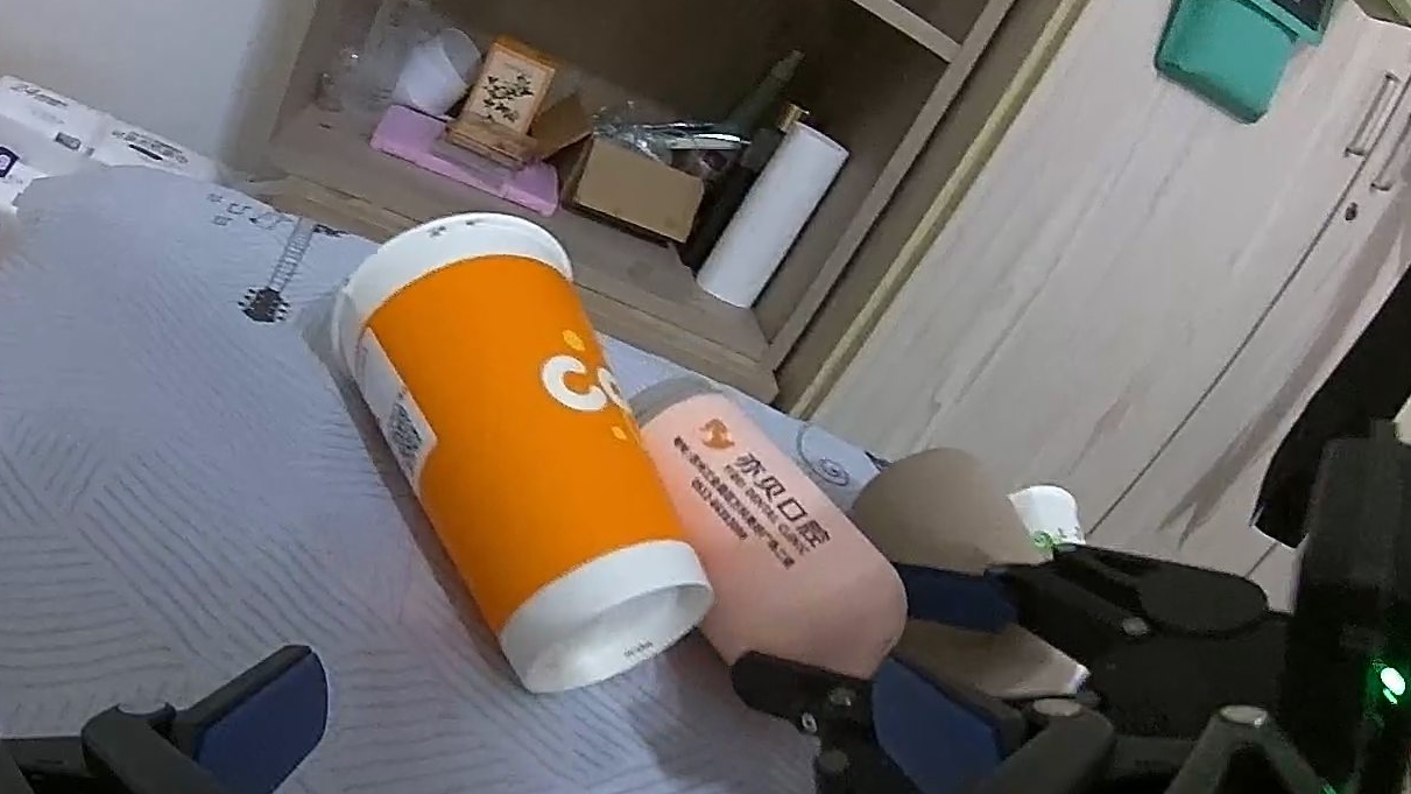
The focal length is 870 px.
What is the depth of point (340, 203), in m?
0.649
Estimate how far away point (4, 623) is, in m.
0.178
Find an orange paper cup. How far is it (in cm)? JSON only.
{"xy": [514, 444], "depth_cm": 23.8}
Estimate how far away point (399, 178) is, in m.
0.700
